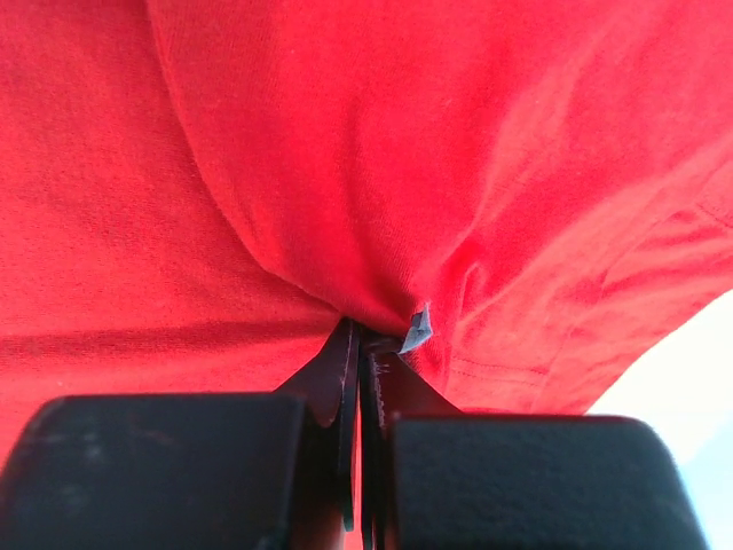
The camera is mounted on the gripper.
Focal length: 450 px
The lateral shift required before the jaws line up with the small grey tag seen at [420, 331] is 2.0 centimetres to the right.
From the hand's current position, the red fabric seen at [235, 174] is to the left.
